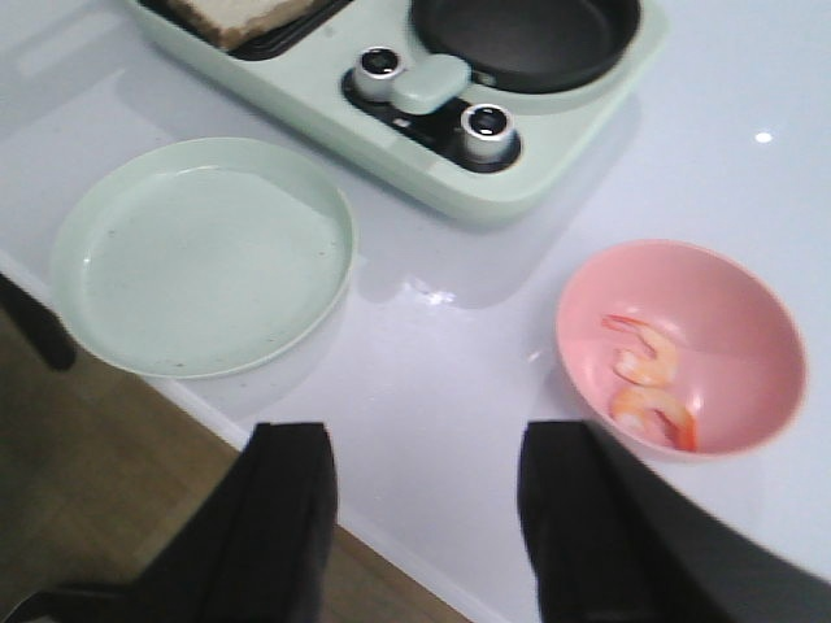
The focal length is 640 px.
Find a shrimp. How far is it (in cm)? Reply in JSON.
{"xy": [636, 403], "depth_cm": 37.1}
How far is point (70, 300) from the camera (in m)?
0.389
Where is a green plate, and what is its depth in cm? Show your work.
Pixel: (205, 253)
Edges: (51, 277), (354, 239)
Span in the image = √((354 - 51)² + (277 - 239)²) = 305 px
Physical span ≈ 18.4 cm
Depth = focal length × physical span / span in the image = 640 × 18.4 / 305 = 38.6 cm
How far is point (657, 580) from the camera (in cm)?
7.5
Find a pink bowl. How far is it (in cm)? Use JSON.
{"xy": [740, 382], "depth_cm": 36.7}
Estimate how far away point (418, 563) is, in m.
0.335
